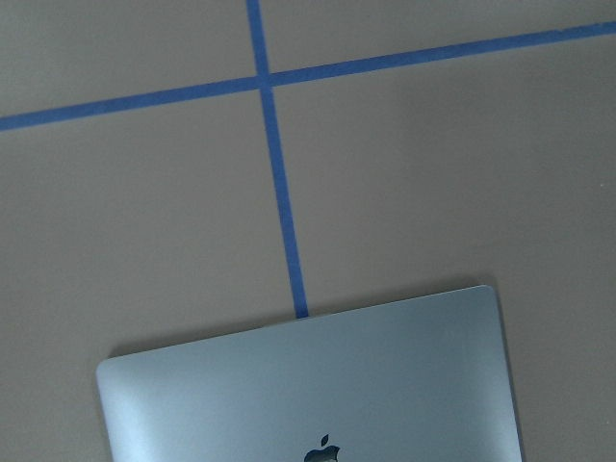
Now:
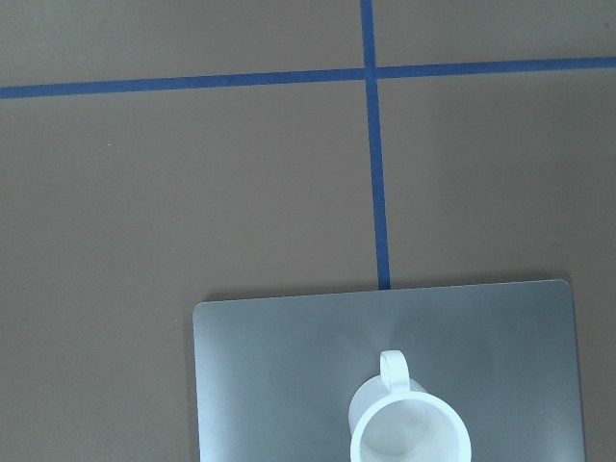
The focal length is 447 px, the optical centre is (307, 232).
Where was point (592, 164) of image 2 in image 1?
[512, 159]
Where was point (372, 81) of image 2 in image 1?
[267, 90]
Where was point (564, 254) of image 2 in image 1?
[489, 259]
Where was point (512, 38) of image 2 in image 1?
[417, 26]
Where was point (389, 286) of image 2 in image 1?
[307, 313]
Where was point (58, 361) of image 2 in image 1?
out of view
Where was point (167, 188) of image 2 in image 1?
[52, 233]
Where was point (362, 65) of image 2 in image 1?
[254, 73]
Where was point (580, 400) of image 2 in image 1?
[515, 409]
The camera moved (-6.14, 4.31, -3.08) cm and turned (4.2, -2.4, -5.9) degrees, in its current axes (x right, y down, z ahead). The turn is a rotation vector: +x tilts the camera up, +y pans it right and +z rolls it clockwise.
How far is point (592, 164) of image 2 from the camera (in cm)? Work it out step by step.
In image 1: (512, 159)
Lens distortion: small
Without the rotation = (512, 159) rotated by (-4.2, 2.4, 5.9) degrees = (538, 214)
Parallax in x = 538 - 592 = -54 px
Pixels from centre = 538 - 307 = 231 px
Depth = (focal length · move right - pixels from centre · move ahead) / parallax = (447 · (-6.14) - 231 · (-3.08)) / (-54) = (-2744.58 - (-711.48)) / (-54) = -2033.1 / (-54) = 37.6 cm
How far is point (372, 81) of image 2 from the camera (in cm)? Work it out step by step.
In image 1: (267, 90)
Lens distortion: small
Without the rotation = (267, 90) rotated by (-4.2, 2.4, 5.9) degrees = (299, 123)
Parallax in x = 299 - 372 = -73 px
Pixels from centre = 299 - 307 = -8 px
Depth = (focal length · move right - pixels from centre · move ahead) / parallax = (447 · (-6.14) - (-8) · (-3.08)) / (-73) = (-2744.58 - 24.64) / (-73) = -2769.22 / (-73) = 37.9 cm
